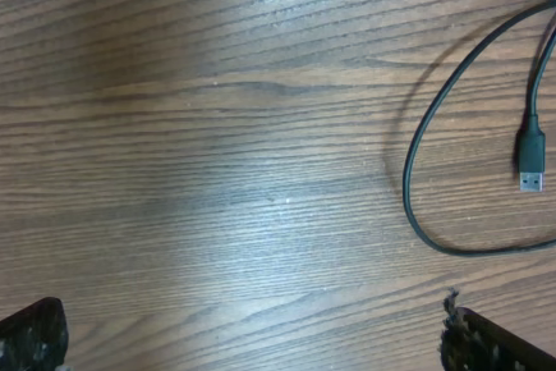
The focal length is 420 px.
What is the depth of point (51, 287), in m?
0.282
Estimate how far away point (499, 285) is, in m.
0.319
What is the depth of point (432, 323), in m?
0.330
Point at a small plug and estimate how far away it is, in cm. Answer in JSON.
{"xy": [531, 137], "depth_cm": 25.6}
